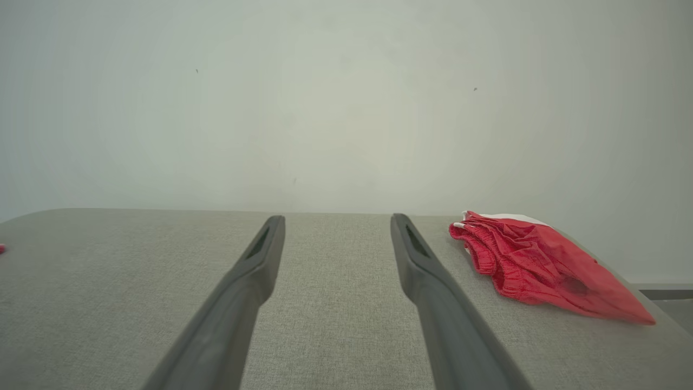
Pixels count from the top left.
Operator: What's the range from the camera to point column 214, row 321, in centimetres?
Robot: Approx. 6.5 cm
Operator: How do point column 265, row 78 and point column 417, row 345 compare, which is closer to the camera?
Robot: Point column 417, row 345
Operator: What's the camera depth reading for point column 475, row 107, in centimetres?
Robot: Approx. 52.9 cm
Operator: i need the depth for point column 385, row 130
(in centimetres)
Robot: Approx. 55.8 cm
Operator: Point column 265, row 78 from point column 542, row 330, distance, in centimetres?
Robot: Approx. 57.9 cm
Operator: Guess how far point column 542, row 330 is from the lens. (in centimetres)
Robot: Approx. 24.2 cm
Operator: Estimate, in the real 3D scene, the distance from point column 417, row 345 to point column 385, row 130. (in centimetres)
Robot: Approx. 42.3 cm
